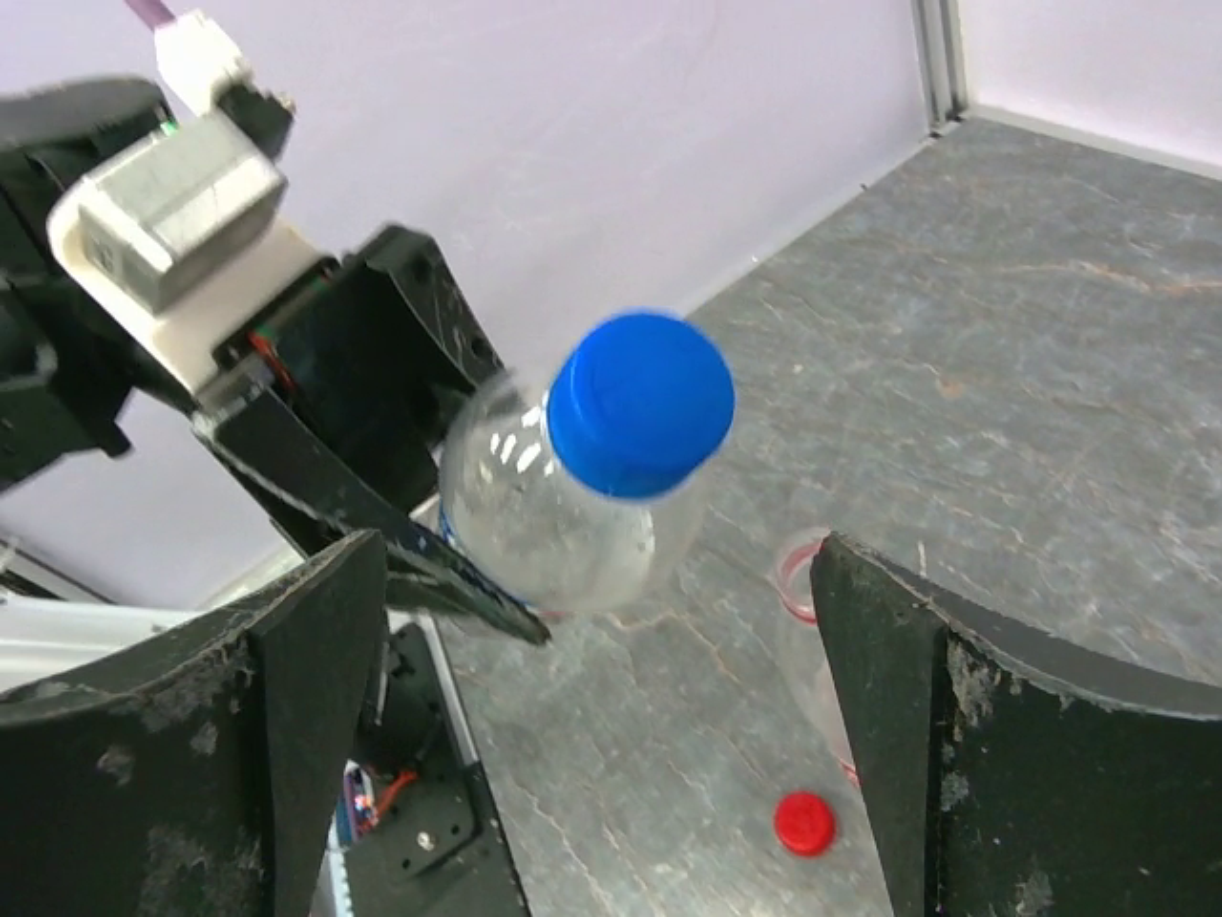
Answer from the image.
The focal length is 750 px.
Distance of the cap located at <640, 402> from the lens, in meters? Approximately 0.127 meters.
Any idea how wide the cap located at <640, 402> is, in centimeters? Approximately 3.4 centimeters.
